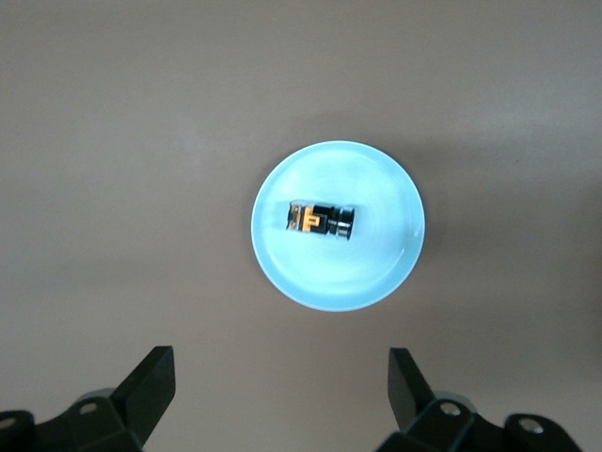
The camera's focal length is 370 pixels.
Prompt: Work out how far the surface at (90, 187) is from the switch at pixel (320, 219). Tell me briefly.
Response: Close to 26.5 cm.

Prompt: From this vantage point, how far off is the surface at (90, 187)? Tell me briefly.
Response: It's about 41.1 cm away.

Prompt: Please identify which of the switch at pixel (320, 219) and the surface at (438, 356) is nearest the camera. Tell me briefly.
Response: Going with the switch at pixel (320, 219).

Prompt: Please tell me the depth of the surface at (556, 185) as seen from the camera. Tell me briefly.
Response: Its depth is about 39.2 cm.

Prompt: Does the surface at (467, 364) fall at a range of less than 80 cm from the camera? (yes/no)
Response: Yes

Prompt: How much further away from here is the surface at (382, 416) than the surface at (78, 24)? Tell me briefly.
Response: I'd say 7.6 cm.

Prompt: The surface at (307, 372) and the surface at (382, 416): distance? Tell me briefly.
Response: About 11.2 cm, straight-line.

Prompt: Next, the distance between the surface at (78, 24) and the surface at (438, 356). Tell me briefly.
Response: Somewhere around 54.4 cm.

